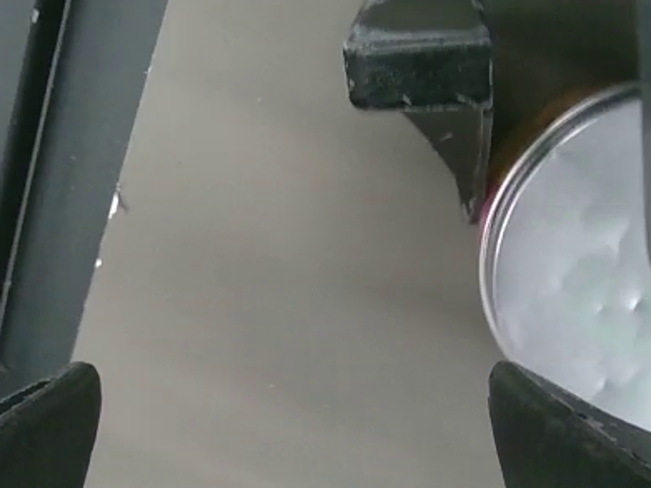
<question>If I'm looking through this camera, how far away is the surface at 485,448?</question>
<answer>Maybe 23.3 cm.</answer>
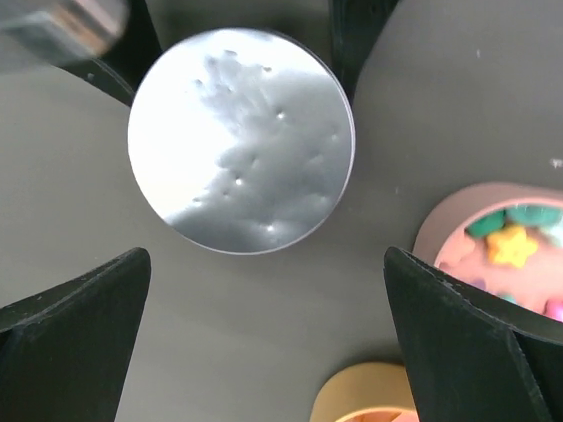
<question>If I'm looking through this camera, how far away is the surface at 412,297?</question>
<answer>Maybe 12.3 cm.</answer>
